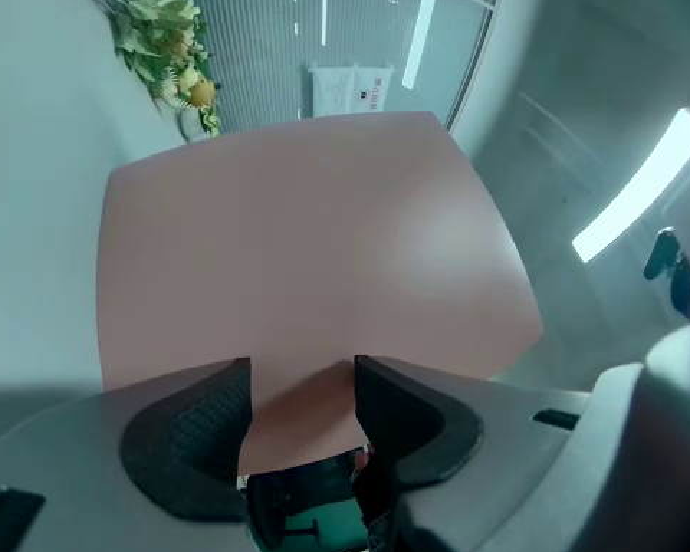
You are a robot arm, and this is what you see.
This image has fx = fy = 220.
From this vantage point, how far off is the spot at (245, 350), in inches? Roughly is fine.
about 4 inches
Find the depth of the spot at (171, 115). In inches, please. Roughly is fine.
about 9 inches
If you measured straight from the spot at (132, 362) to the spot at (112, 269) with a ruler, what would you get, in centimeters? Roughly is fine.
about 5 centimeters
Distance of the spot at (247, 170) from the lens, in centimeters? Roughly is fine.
about 10 centimeters
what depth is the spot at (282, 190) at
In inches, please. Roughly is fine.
about 4 inches
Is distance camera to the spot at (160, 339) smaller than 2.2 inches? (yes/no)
no
